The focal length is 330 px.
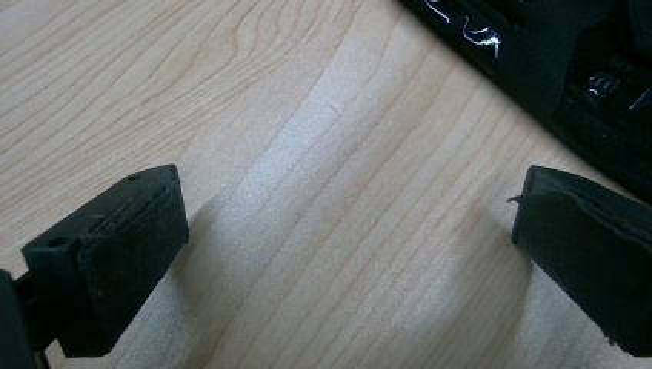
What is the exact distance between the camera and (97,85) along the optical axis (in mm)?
115

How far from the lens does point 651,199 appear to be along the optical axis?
0.317ft

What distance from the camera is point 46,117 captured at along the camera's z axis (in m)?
0.110

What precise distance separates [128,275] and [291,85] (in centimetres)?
7.8

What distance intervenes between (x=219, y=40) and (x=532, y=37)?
0.109 meters

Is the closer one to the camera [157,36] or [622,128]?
[622,128]

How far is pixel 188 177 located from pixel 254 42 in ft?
0.186

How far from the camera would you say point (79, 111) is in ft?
0.364

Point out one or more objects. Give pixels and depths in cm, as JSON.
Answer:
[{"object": "glove", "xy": [554, 53], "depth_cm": 10.7}]

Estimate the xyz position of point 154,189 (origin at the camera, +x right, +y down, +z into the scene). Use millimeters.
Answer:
(-38, 1, 73)

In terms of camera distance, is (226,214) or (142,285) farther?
(226,214)

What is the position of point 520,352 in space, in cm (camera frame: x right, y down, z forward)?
(5.0, 4.3, 8.4)

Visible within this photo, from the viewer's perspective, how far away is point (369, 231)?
0.096 meters

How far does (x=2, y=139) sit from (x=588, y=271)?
16.4 cm

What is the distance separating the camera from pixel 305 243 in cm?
9.4

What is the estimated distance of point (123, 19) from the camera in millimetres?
127

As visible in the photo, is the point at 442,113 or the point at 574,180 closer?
the point at 574,180

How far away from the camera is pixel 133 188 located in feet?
0.231
